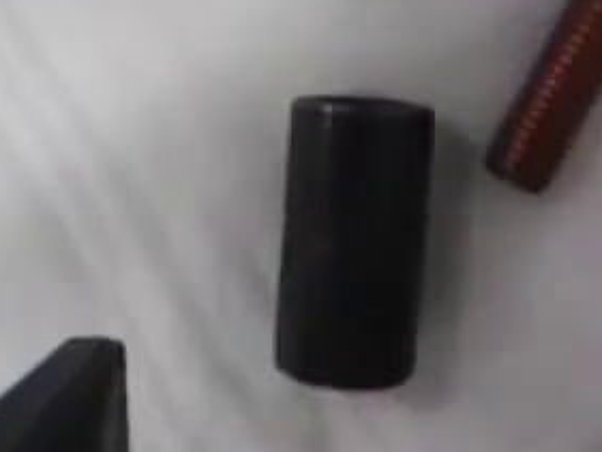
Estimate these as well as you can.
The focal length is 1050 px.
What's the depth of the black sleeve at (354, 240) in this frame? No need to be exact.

0.13 m

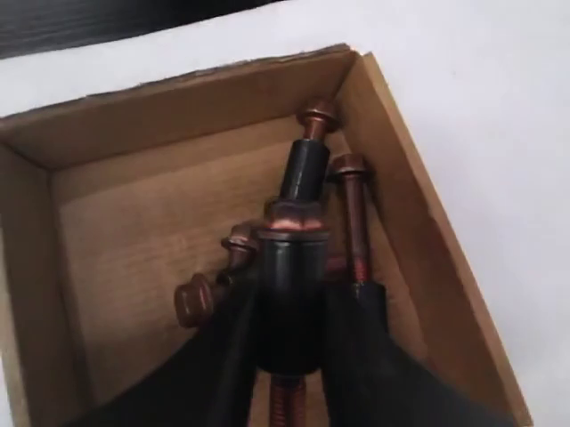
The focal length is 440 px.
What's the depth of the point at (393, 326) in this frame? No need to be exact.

0.19 m

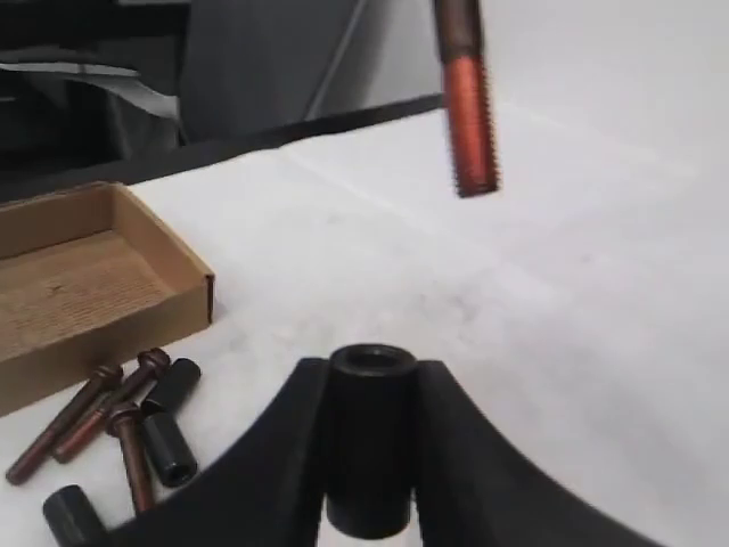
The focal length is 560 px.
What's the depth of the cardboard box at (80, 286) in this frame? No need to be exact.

0.39 m

